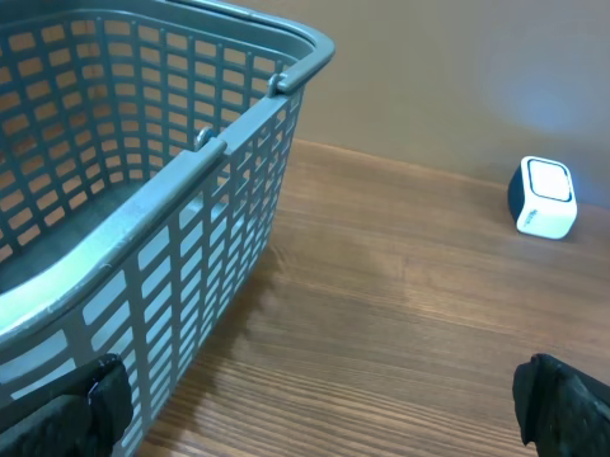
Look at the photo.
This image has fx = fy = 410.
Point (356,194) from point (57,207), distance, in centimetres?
The distance is about 42.5 cm.
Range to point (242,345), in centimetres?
About 44.9 cm.
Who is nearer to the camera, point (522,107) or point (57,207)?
Point (57,207).
